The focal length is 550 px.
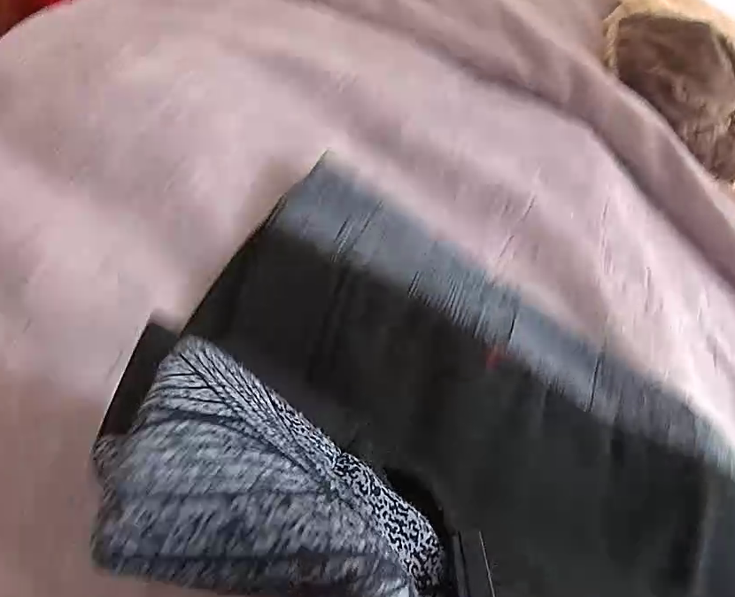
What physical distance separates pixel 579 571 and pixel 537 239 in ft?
0.681

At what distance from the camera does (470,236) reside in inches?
13.03

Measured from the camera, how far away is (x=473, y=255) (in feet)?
1.058

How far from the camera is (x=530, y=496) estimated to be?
243 mm

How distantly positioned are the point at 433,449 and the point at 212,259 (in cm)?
13.4

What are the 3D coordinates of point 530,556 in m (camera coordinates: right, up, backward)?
(0.076, -0.120, -0.228)

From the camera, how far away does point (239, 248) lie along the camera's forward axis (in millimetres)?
258

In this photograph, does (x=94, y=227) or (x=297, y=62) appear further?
(x=297, y=62)

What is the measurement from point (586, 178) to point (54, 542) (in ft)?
1.343

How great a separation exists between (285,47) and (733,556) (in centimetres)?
45.1

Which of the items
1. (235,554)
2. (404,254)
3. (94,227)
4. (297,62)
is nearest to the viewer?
(235,554)

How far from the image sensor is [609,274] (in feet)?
1.159

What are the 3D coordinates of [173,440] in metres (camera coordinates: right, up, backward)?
(-0.038, -0.026, -0.098)

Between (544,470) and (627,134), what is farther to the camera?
(627,134)

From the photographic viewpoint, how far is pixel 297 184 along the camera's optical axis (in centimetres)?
28.4

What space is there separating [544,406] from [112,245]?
22.9 cm

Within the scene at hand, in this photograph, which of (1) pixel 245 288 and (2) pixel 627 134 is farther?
(2) pixel 627 134

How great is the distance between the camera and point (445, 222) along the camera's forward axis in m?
0.328

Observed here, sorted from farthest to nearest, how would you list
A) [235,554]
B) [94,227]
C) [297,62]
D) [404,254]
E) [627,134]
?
[627,134] → [297,62] → [404,254] → [94,227] → [235,554]

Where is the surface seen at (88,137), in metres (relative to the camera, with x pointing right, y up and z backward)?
(-0.145, 0.090, -0.253)

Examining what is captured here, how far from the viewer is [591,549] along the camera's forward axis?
243 millimetres

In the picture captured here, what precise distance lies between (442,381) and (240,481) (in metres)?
0.167

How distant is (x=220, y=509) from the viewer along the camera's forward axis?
94mm
